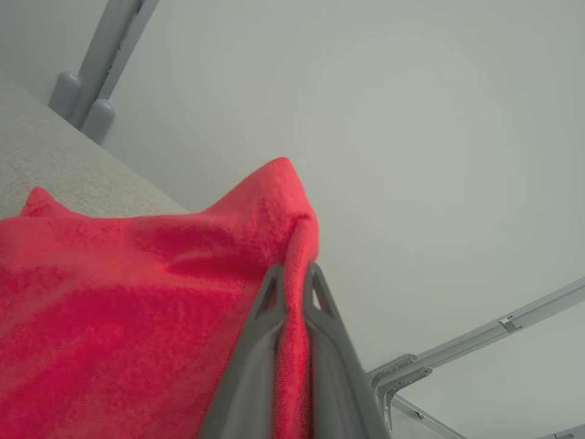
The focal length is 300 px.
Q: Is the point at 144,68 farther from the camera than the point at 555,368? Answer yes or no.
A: No
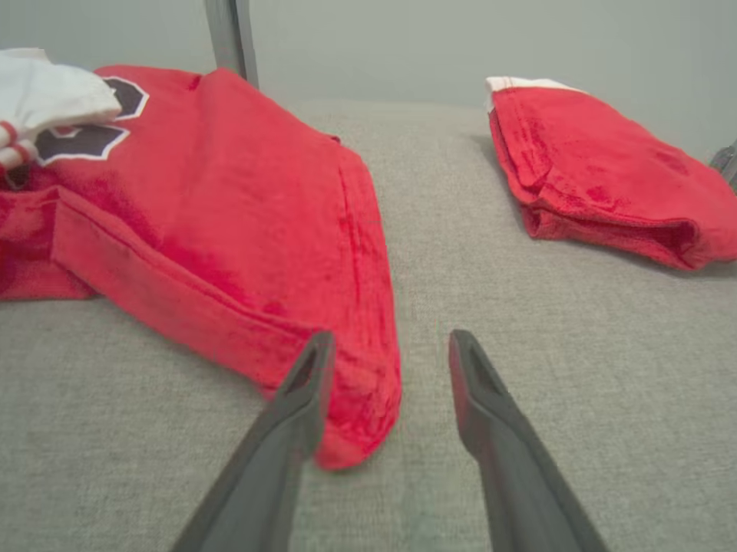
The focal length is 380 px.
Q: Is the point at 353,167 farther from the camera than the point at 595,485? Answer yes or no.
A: Yes
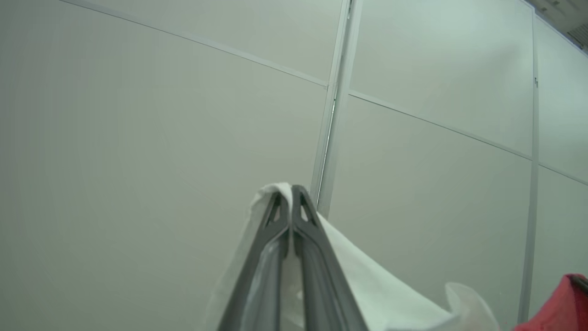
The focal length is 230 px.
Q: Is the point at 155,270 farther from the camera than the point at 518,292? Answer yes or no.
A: No
